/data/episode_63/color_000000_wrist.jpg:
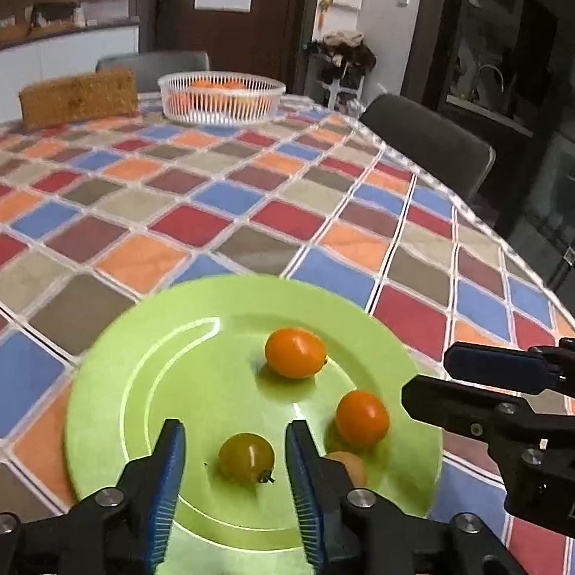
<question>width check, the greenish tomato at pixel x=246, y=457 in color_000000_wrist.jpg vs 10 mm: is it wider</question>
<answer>Yep.</answer>
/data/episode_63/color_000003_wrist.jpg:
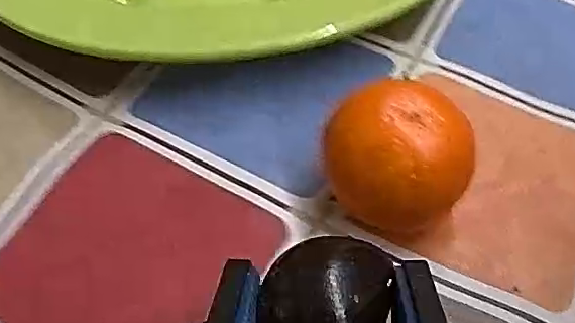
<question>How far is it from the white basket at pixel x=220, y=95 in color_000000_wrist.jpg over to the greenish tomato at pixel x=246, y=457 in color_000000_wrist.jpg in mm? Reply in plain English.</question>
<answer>The direct distance between the white basket at pixel x=220, y=95 in color_000000_wrist.jpg and the greenish tomato at pixel x=246, y=457 in color_000000_wrist.jpg works out to 634 mm.</answer>
